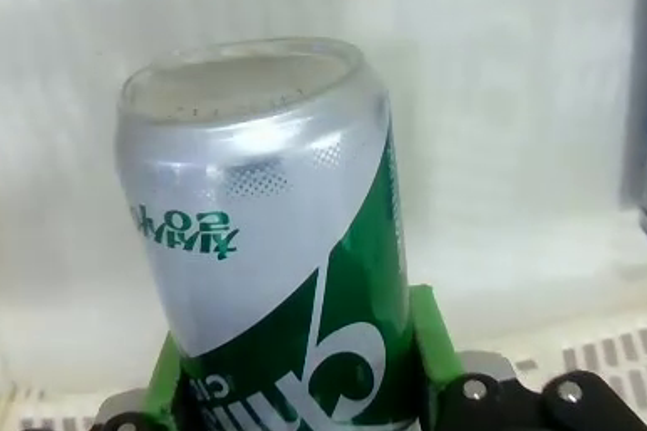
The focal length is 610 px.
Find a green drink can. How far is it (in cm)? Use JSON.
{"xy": [255, 151], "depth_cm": 9.0}
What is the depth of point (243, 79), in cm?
10.4
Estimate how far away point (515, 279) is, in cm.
27.2
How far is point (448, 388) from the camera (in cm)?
10.1
